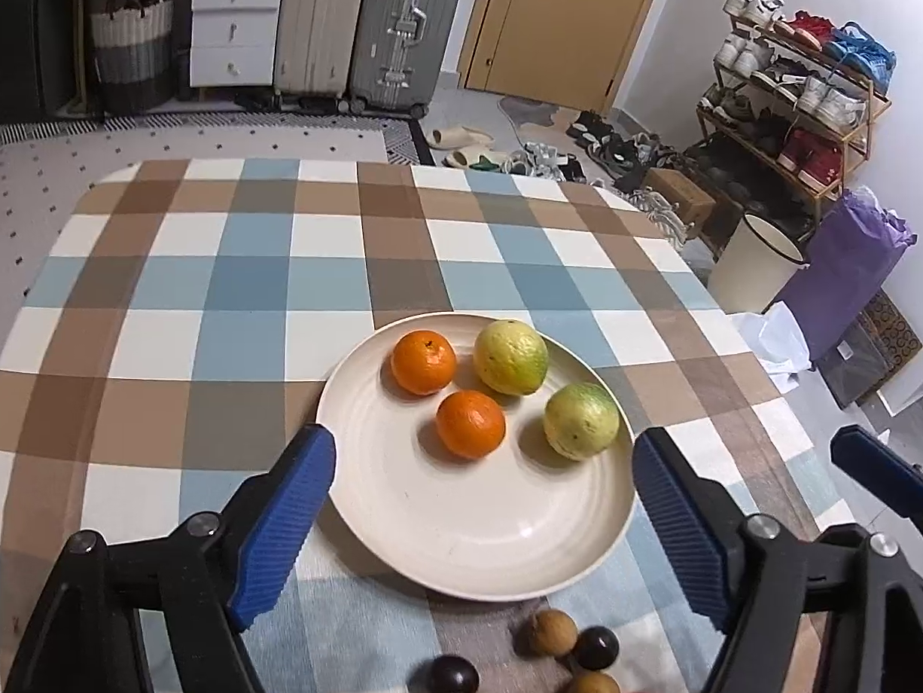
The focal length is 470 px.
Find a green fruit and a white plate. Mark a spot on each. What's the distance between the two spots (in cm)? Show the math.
Green fruit: at (510, 352), depth ≈ 33.6 cm
White plate: at (519, 523), depth ≈ 29.1 cm
Offset across the image ≈ 11.4 cm
Depth offset = 33.6 − 29.1 = 4.5 cm
Total distance = √(offset across the image² + depth offset²) = √(11.4² + 4.5²) = 12.3 cm
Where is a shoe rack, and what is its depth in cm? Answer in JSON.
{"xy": [854, 145], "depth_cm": 129.0}
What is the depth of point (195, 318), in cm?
33.8
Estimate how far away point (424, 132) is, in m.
1.864
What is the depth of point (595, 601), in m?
0.260
